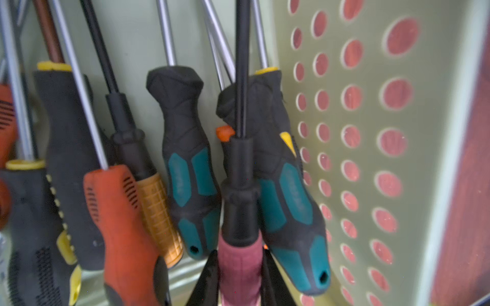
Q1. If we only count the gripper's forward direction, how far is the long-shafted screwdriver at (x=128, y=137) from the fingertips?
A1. That'd be 2 centimeters.

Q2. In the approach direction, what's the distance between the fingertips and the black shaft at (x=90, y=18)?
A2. 3 centimeters.

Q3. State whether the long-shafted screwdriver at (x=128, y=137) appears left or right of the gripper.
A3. Left, I think.

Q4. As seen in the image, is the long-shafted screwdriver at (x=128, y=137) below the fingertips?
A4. No.

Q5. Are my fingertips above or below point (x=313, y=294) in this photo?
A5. In the photo, the fingertips are above point (x=313, y=294).

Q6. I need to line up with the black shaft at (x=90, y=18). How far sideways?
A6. 7 centimeters left or so.

